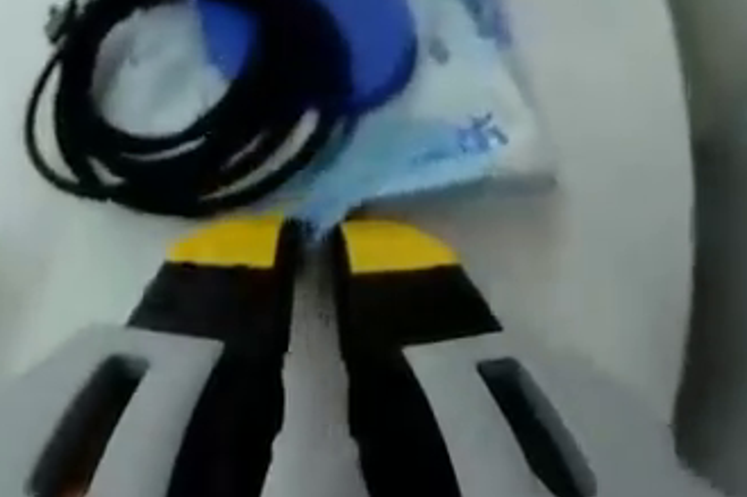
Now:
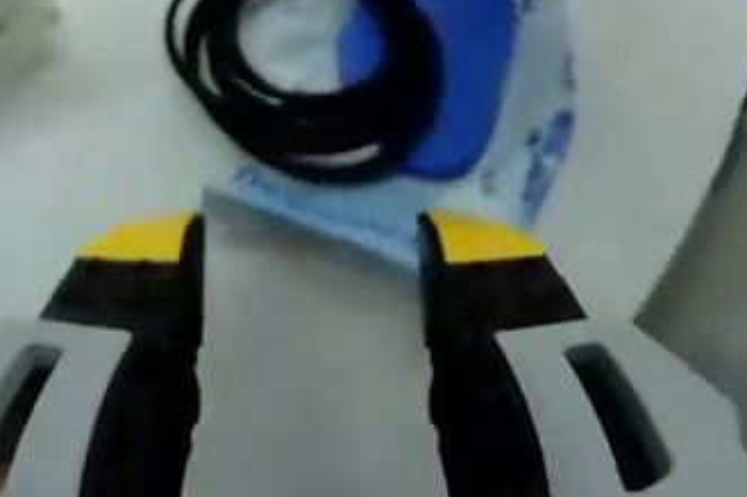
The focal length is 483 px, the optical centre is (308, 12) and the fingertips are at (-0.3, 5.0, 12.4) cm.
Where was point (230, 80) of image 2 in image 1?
[129, 162]
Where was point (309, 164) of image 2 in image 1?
[258, 180]
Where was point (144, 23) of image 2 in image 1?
[21, 174]
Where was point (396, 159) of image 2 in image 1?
[340, 110]
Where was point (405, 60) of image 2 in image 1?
[275, 15]
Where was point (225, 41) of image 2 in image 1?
[103, 132]
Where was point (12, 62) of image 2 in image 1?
out of view
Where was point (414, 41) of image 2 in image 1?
out of view
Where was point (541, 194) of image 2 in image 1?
[496, 18]
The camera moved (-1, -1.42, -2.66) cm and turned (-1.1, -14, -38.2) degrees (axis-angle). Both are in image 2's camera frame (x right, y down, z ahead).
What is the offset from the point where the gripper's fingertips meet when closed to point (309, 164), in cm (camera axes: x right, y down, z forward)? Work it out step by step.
Match in image 1: (258, 180)
Lens distortion: too large to triangulate
Estimated depth ≈ 17.1 cm
Right of the camera ≈ 0.1 cm
Down from the camera ≈ 5.6 cm
Offset = (right, down, depth) - fingertips = (0.1, 5.6, 17.1) - (-0.3, 5.0, 12.4) = (0.4, 0.6, 4.7) cm
Between the fingers? no
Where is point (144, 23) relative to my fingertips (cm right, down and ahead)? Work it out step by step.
Match in image 1: (21, 174)
Lens distortion: too large to triangulate
Estimated depth ≈ 21.3 cm
Right of the camera ≈ -7.5 cm
Down from the camera ≈ 0.5 cm
Offset = (right, down, depth) - fingertips = (-7.5, 0.5, 21.3) - (-0.3, 5.0, 12.4) = (-7.2, -4.5, 8.9) cm
Between the fingers? no
